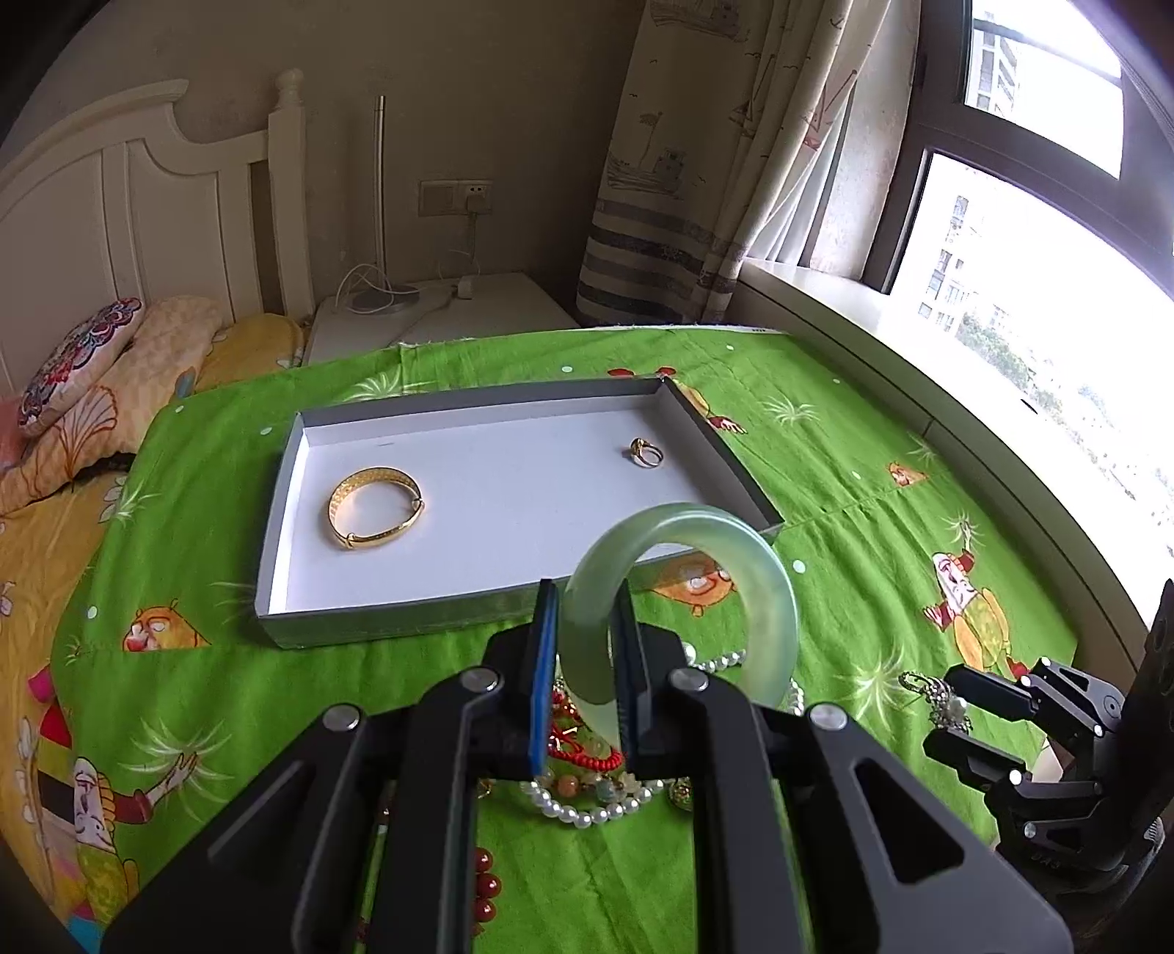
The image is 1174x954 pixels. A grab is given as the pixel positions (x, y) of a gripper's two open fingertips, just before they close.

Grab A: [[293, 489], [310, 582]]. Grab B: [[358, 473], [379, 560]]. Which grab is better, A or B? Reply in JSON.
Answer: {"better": "B", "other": "misses"}

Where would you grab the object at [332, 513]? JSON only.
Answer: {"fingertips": [[315, 528], [437, 492]]}

